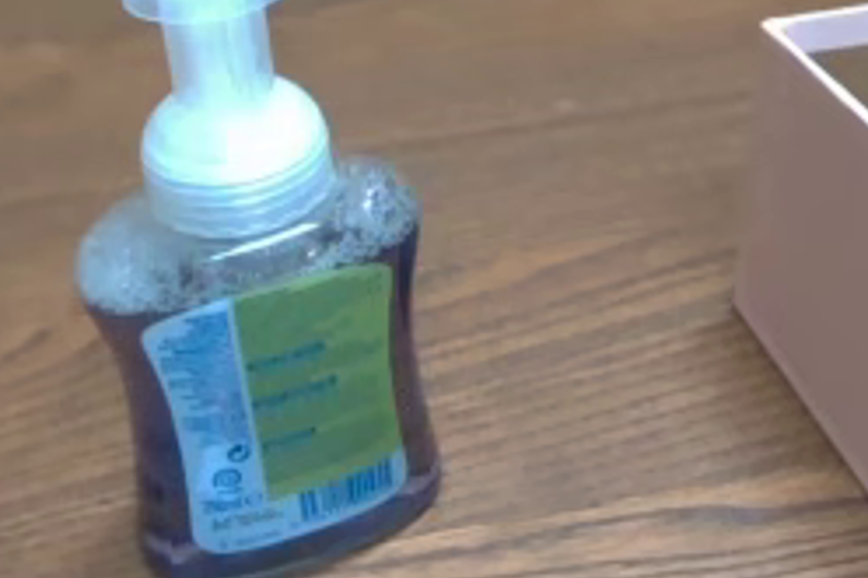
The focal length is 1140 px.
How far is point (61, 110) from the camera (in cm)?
54.2
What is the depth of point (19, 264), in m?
0.433
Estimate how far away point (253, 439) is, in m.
0.272
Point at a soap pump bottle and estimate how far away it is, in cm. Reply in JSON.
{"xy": [243, 264], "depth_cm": 25.2}
